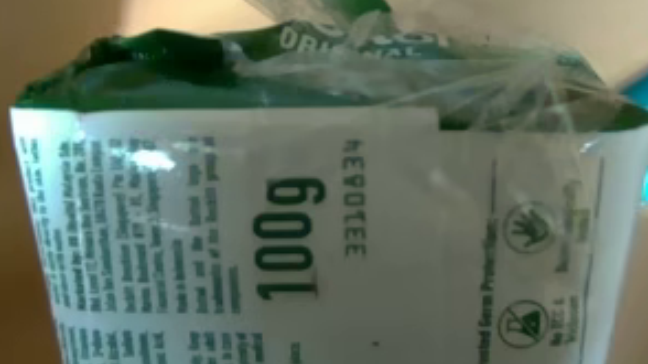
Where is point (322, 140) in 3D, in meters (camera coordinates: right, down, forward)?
(0.000, -0.003, 0.057)

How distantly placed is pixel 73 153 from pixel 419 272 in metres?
0.030

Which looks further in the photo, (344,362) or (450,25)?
(450,25)

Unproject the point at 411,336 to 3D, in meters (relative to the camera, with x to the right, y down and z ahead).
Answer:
(0.008, 0.013, 0.063)

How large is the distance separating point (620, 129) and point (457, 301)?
2.0cm

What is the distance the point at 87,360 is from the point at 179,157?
0.072 feet

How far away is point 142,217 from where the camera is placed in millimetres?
60

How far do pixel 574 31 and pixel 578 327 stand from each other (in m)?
0.146

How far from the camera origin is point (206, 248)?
0.061 metres

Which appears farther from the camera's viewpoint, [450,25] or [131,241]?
[450,25]

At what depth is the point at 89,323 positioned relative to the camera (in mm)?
64

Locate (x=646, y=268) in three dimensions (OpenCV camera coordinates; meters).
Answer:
(0.090, 0.024, 0.199)

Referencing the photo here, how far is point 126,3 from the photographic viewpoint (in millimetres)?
209

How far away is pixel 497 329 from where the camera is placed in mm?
63

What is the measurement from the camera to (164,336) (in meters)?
0.064

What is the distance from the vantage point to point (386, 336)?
64mm

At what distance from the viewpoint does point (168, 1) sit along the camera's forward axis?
0.208 meters

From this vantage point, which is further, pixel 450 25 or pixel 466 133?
pixel 450 25

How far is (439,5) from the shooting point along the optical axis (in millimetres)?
195

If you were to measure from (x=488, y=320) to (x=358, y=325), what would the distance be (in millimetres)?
11

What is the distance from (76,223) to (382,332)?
0.028 metres
